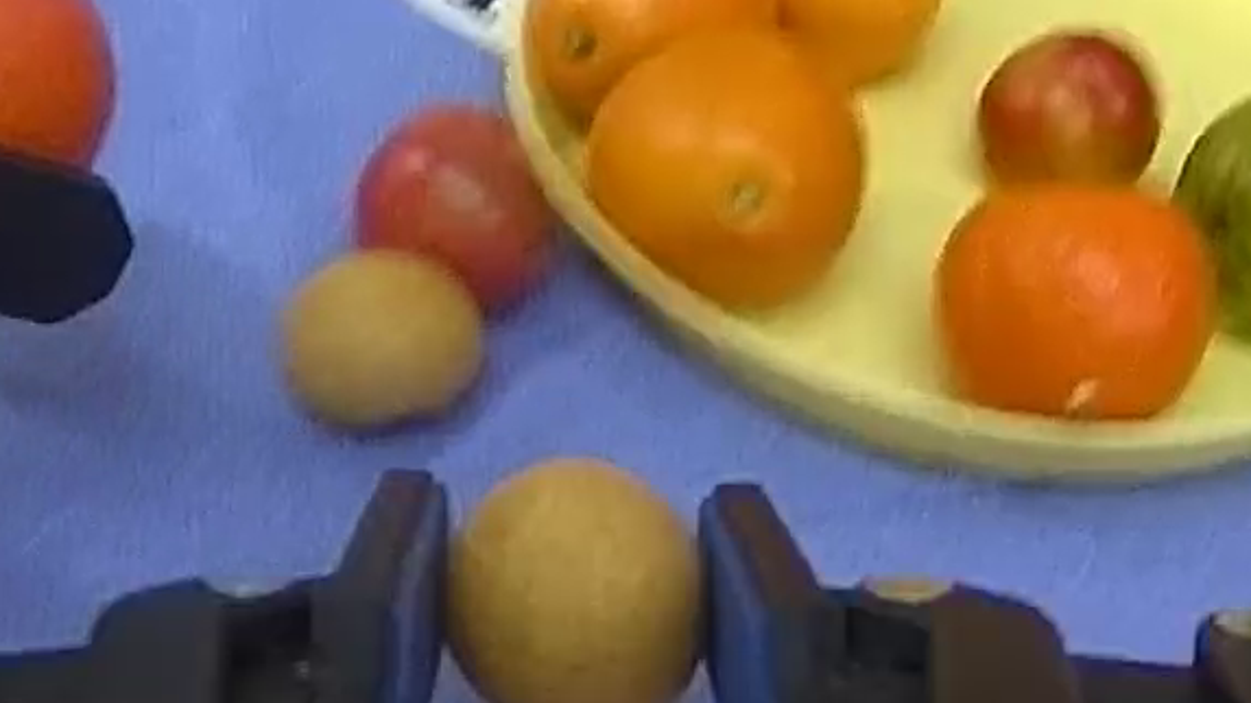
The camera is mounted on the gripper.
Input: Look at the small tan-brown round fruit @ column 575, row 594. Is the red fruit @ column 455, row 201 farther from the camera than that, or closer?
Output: farther
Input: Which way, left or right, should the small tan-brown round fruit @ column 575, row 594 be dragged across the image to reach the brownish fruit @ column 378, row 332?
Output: left
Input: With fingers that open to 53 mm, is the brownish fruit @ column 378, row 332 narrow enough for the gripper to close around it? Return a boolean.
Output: true
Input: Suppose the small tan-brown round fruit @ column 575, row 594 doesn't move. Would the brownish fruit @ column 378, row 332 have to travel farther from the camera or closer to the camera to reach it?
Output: closer
